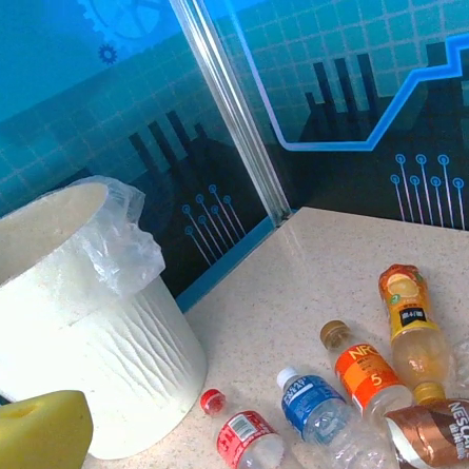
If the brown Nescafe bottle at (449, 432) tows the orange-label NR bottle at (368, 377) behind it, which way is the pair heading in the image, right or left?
right
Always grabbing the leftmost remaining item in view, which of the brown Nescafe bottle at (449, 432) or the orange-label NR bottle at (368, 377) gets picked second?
the brown Nescafe bottle
